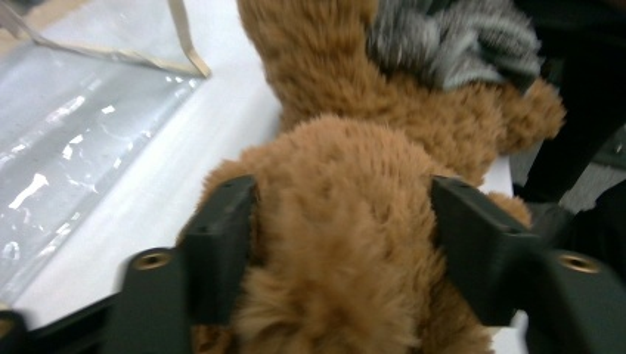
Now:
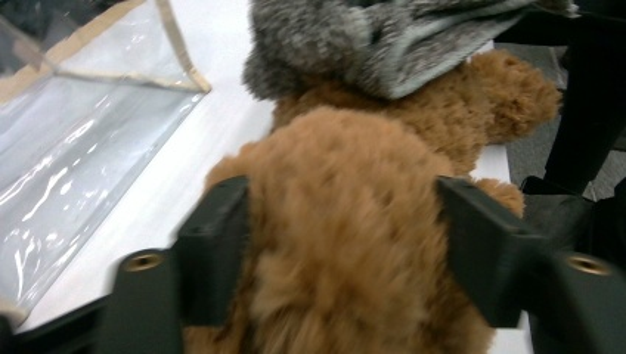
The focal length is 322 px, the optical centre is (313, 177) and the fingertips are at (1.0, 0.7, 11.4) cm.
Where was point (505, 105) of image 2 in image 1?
[516, 121]
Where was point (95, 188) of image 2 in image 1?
[83, 172]
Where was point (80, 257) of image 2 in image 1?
[68, 247]
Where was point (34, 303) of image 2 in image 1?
[17, 295]
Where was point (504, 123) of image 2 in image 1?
[511, 137]
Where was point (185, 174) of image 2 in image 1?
[184, 163]
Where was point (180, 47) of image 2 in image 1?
[183, 25]
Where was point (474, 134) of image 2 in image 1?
[484, 150]
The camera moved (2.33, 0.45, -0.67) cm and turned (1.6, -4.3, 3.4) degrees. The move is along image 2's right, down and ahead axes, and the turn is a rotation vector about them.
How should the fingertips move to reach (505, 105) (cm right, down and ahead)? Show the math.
In image 1: (516, 121)
Lens distortion: small
Corrected for the turn = (516, 121) rotated by (-1.6, 4.3, -3.4) degrees = (547, 114)
Parallax in x = 547 - 505 = 42 px
Pixels from centre = 547 - 313 = 234 px
Depth = (focal length * move right - pixels from centre * move ahead) / parallax = (322 * 2.33 - 234 * (-0.67)) / 42 = (750.26 - (-156.78)) / 42 = 907.04 / 42 = 21.6 cm
Right of the camera ≈ 13.1 cm
Down from the camera ≈ -4.9 cm
From the fingertips = (right, down, depth) - fingertips = (13.1, -4.9, 21.6) - (1.0, 0.7, 11.4) = (12.1, -5.6, 10.2) cm
Between the fingers? no
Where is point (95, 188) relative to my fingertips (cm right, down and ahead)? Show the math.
In image 1: (83, 172)
Lens distortion: small
Corrected for the turn = (83, 172) rotated by (-1.6, 4.3, -3.4) degrees = (118, 193)
Parallax in x = 118 - 95 = 23 px
Pixels from centre = 118 - 313 = -195 px
Depth = (focal length * move right - pixels from centre * move ahead) / parallax = (322 * 2.33 - (-195) * (-0.67)) / 23 = (750.26 - 130.65) / 23 = 619.61 / 23 = 26.9 cm
Right of the camera ≈ -18.4 cm
Down from the camera ≈ 0.9 cm
From the fingertips = (right, down, depth) - fingertips = (-18.4, 0.9, 26.9) - (1.0, 0.7, 11.4) = (-19.4, 0.2, 15.5) cm
Between the fingers? no
